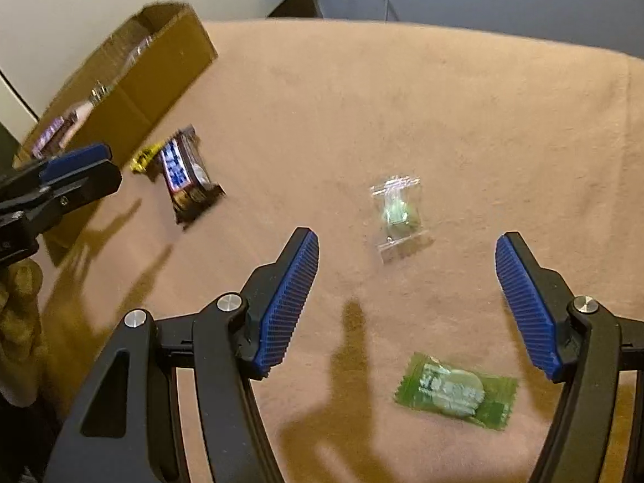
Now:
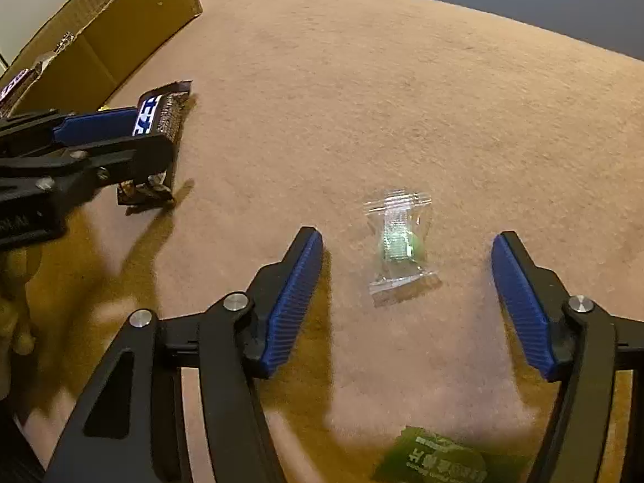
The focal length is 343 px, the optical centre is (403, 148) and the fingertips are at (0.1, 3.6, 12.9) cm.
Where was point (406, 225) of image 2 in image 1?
[401, 198]
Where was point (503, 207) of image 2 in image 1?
[477, 180]
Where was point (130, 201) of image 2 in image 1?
[186, 213]
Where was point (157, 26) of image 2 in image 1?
[181, 72]
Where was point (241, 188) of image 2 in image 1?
[271, 191]
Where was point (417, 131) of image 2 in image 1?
[406, 132]
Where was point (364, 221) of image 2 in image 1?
[371, 203]
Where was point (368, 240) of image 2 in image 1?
[375, 216]
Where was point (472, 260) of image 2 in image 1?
[455, 221]
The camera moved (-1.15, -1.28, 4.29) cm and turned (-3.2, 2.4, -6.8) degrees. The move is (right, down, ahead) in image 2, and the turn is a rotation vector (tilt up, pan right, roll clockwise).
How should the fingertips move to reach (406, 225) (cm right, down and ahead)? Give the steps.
In image 1: (401, 198)
Lens distortion: small
Without the rotation = (401, 198) rotated by (3.2, -2.4, 6.8) degrees = (382, 177)
Disparity in y = 177 - 225 = -48 px
Pixels from centre = 177 - 148 = 29 px
Depth = (focal length * move down - pixels from centre * move ahead) / disparity = (343 * (-1.28) - 29 * 4.29) / (-48) = (-439.04 - 124.41) / (-48) = -563.45 / (-48) = 11.7 cm
Right of the camera = (x - centre x) * depth / focal length = (406 - 403) * 11.7 / 343 = 0.1 cm
Down from the camera = (y - centre y) * depth / focal length = (225 - 148) * 11.7 / 343 = 2.6 cm
Offset = (right, down, depth) - fingertips = (0.1, 2.6, 11.7) - (0.1, 3.6, 12.9) = (0.0, -1.0, -1.2) cm
Is that point where the fingertips would close? maybe
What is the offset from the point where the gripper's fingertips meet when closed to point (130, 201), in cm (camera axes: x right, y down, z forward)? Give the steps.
In image 1: (186, 213)
Lens distortion: too large to triangulate
Estimated depth: about 13.2 cm
Right of the camera: about -14.0 cm
Down from the camera: about 2.8 cm
Offset = (right, down, depth) - fingertips = (-14.0, 2.8, 13.2) - (0.1, 3.6, 12.9) = (-14.1, -0.8, 0.3) cm
Is that point where the fingertips would close? no
